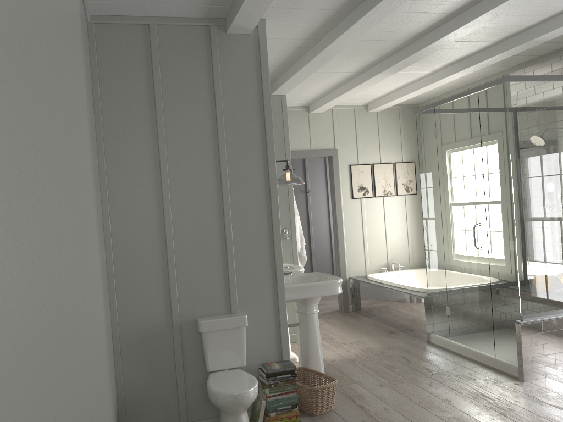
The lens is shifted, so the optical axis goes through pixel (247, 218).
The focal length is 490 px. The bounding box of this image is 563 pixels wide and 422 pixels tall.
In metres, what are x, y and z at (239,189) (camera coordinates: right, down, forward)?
(-0.05, -0.20, 3.32)

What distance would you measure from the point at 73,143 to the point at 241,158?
1889 mm

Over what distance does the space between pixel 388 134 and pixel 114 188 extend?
4.66 metres

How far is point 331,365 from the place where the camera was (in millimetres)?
4454

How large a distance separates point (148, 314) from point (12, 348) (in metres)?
2.69

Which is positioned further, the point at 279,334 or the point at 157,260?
the point at 279,334

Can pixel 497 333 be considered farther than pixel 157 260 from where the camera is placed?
Yes

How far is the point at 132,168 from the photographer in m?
3.15

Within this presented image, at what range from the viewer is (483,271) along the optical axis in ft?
13.6

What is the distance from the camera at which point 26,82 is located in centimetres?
78

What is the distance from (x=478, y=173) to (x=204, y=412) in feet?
9.62

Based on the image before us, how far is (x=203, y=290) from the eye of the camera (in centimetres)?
326

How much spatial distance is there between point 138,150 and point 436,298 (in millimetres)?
3304

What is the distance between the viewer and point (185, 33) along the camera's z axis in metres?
3.23

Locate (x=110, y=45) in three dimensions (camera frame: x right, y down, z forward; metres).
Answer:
(-0.88, -1.11, 3.11)

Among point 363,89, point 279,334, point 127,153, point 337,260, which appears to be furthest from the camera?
point 337,260

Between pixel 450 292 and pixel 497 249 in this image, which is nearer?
pixel 497 249

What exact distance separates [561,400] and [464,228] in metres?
1.54

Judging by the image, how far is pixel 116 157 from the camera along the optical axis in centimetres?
312

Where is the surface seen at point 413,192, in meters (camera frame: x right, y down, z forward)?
(2.31, -0.36, 6.78)

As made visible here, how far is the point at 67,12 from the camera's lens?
166 cm

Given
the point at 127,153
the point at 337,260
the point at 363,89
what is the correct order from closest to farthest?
the point at 127,153 < the point at 363,89 < the point at 337,260

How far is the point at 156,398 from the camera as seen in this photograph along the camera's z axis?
3187 millimetres
